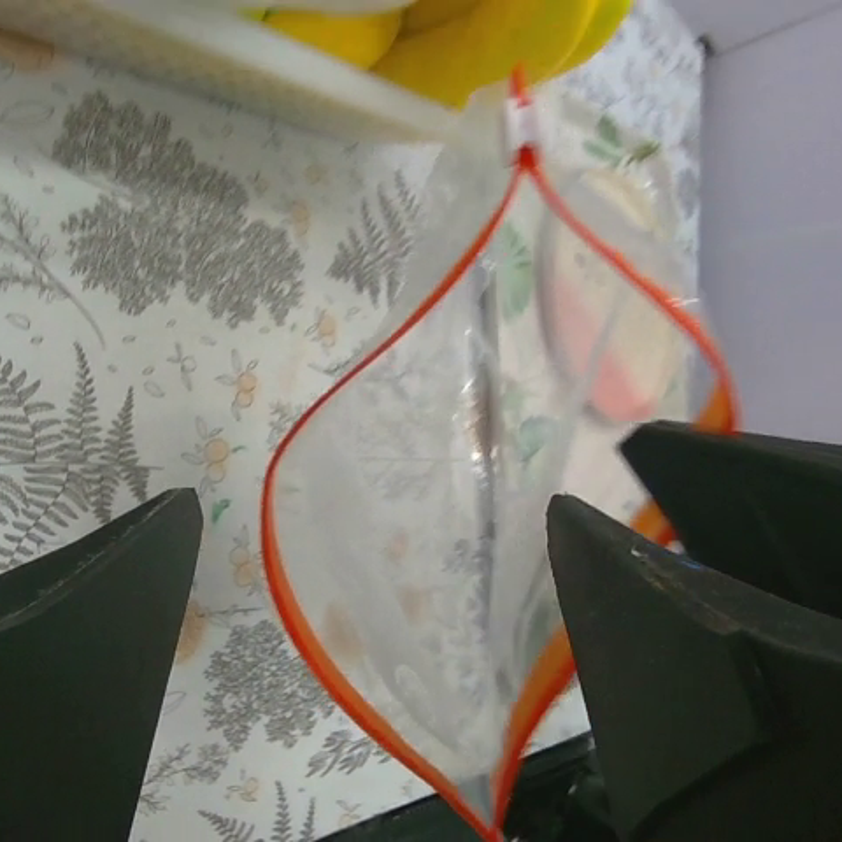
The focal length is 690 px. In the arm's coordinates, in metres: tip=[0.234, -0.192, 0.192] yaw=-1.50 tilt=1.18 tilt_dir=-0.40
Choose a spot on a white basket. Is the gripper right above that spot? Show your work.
White basket: pixel (221, 53)
Going straight down, the gripper lands at: (47, 498)
Gap right in the picture ≈ 0.001 m
Gap up in the picture ≈ 0.134 m
Picture right, in the arm's axes = (cos(yaw), sin(yaw)) = (cos(-1.50), sin(-1.50)) = (0.071, -0.997)
Picture up, in the arm's axes = (-sin(yaw), cos(yaw)) = (0.997, 0.071)
Move = gap right · picture right + gap up · picture up = 0.001 · (0.071, -0.997) + 0.134 · (0.997, 0.071) = (0.134, 0.009) m
Target = tip + move = (0.234, -0.192) + (0.134, 0.009) = (0.368, -0.183) m
Length of the move = √(0.134² + 0.009²) = 0.134 m
Lined up (within 0.02 m)? 0.134 ≥ 0.02, so no
